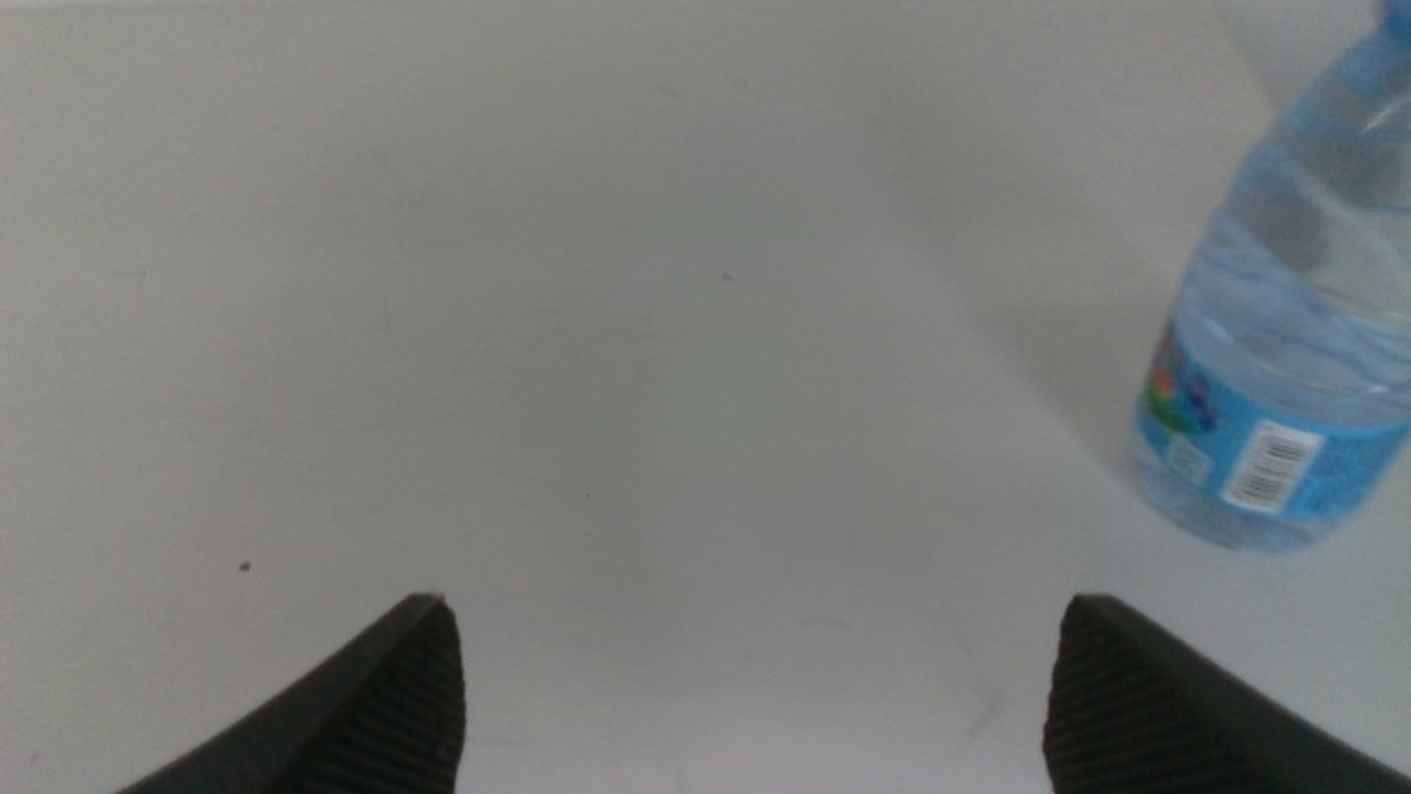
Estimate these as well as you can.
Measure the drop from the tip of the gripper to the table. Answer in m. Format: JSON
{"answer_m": 0.147}
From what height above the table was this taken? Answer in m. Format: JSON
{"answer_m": 0.258}
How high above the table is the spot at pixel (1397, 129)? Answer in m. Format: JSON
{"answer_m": 0.134}
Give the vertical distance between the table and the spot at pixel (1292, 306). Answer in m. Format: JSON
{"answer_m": 0.090}
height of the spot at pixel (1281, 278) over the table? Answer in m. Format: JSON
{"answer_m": 0.095}
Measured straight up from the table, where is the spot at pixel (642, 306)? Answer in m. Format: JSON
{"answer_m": 0.000}
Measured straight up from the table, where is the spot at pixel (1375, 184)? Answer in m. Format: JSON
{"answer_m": 0.122}
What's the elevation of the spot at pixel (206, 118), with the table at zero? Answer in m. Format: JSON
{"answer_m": 0.000}
